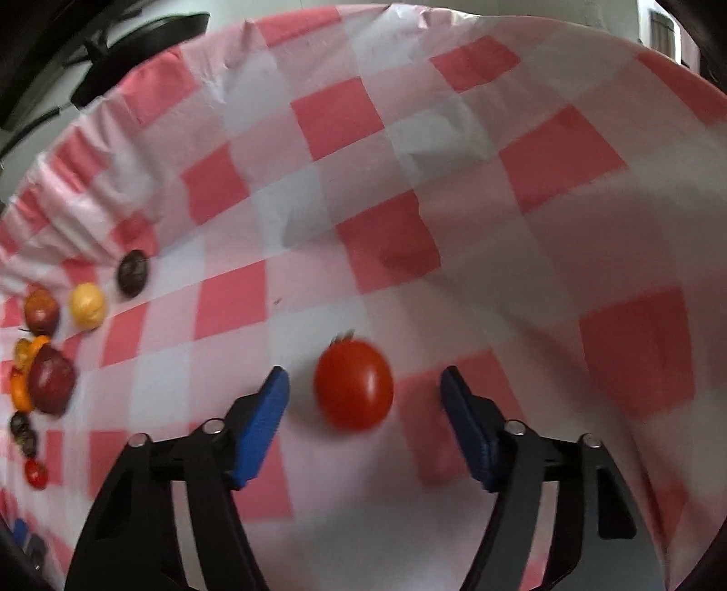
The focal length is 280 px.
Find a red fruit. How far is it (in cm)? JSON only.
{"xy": [354, 382], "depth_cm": 10.3}
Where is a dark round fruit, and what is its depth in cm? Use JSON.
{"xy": [132, 272], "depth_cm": 18.1}
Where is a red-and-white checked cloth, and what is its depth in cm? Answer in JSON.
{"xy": [503, 200], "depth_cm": 11.8}
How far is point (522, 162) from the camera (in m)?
0.11
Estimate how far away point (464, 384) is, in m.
0.10
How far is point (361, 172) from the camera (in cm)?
17.1
